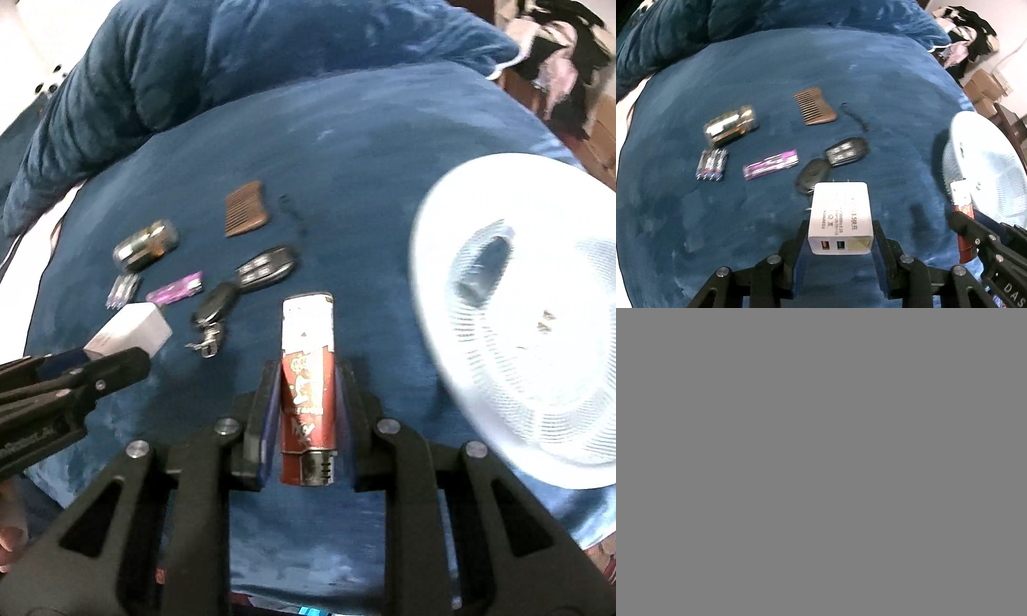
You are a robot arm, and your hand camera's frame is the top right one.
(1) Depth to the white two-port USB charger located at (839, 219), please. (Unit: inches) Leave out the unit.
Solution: 4.3
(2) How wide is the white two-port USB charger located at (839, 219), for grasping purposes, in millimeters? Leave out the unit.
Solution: 39
